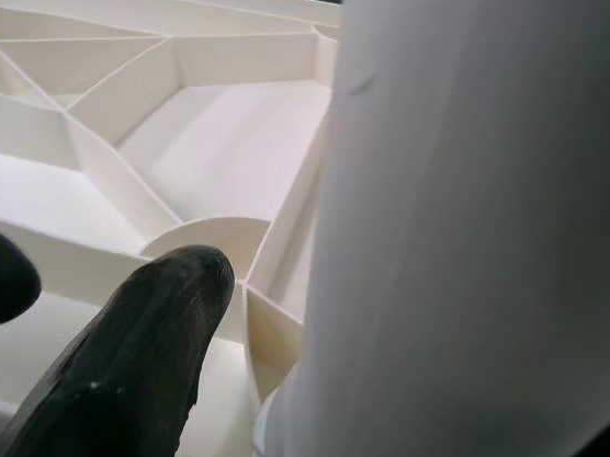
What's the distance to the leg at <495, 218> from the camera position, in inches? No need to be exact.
Roughly 2 inches from the viewpoint.
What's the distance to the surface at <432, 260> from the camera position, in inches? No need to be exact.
Roughly 2 inches from the viewpoint.
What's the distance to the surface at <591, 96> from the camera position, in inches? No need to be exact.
Roughly 2 inches from the viewpoint.
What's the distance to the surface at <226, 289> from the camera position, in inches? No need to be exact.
Roughly 4 inches from the viewpoint.
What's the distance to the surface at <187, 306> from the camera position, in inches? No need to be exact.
Roughly 3 inches from the viewpoint.
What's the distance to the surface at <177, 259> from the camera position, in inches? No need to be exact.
Roughly 3 inches from the viewpoint.
